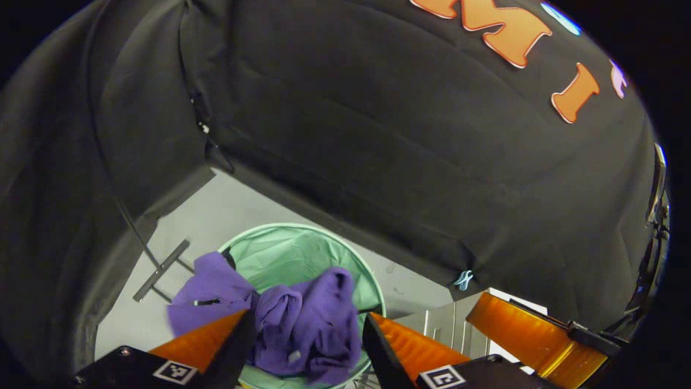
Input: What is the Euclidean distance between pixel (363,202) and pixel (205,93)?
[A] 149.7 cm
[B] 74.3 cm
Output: B
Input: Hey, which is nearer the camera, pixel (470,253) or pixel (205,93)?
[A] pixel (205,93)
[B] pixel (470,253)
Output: A
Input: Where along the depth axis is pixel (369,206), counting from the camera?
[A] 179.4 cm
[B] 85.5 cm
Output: B
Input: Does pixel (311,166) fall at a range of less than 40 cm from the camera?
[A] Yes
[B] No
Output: B
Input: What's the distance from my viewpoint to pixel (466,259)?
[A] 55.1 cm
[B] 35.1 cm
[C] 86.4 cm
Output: C
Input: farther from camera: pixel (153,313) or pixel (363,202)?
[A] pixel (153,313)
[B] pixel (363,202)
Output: B
